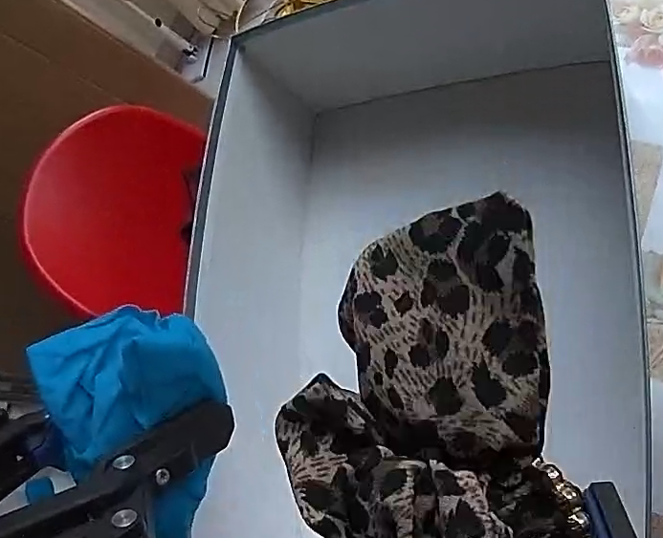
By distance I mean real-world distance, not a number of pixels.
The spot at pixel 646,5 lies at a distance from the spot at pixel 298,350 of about 30 centimeters.
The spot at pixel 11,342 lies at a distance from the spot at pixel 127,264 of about 39 centimeters.
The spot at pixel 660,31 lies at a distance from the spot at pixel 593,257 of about 15 centimeters.
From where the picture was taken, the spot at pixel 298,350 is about 36 centimeters away.
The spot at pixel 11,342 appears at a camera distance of 91 centimeters.
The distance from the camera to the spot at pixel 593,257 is 28 centimeters.
